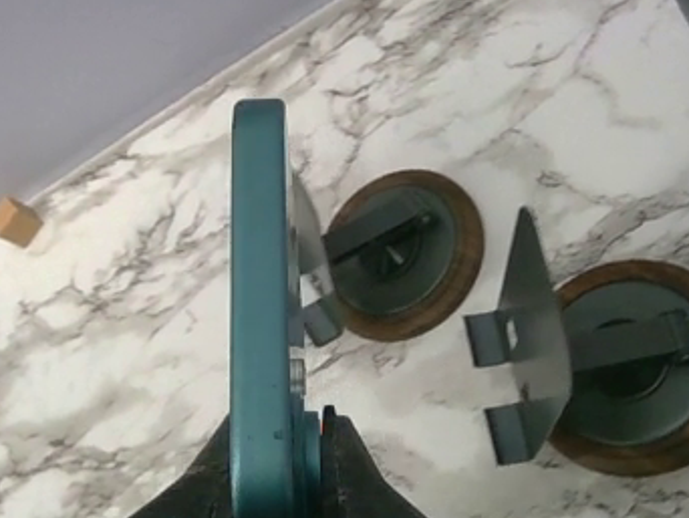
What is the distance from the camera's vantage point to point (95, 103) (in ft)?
1.82

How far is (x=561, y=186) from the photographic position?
0.39 m

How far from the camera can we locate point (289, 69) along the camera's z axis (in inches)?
20.28

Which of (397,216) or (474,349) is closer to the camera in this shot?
(474,349)

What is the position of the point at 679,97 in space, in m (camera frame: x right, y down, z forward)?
(0.155, -0.074, 0.375)

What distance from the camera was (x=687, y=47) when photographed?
38.0 cm

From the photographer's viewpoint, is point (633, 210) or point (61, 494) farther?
point (61, 494)

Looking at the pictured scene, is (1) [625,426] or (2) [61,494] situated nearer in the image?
(1) [625,426]

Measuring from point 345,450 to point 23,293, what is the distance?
1.681 ft

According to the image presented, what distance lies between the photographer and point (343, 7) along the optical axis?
1.678ft

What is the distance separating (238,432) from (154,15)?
0.46m

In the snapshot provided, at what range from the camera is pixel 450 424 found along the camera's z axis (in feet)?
1.21

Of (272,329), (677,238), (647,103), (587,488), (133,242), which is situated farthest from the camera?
(133,242)

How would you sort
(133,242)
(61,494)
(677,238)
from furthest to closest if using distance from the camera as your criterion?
(133,242) → (61,494) → (677,238)

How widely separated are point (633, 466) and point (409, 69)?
25.4 cm

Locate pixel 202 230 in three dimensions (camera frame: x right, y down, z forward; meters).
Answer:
(-0.090, -0.017, 0.501)

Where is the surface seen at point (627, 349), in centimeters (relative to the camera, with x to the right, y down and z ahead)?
(11.1, 3.6, 31.1)

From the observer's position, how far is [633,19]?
0.40m

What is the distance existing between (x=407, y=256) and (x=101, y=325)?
229 millimetres

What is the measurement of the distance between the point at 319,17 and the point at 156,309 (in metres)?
0.21

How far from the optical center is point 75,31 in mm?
504

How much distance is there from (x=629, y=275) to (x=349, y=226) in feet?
0.43

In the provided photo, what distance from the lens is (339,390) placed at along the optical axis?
0.41 m
